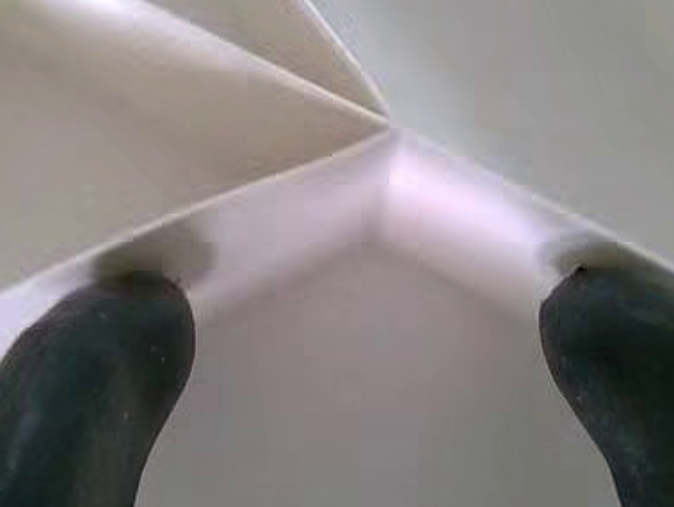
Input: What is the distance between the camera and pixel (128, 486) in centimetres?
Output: approximately 7.5 cm
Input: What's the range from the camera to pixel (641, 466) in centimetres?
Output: approximately 7.7 cm
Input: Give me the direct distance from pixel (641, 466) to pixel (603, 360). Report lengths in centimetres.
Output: approximately 1.2 cm
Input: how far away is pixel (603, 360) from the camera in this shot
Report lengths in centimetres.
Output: approximately 8.3 cm
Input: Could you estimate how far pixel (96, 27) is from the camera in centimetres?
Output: approximately 11.2 cm
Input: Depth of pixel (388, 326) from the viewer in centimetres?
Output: approximately 11.3 cm
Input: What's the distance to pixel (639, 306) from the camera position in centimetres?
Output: approximately 7.9 cm
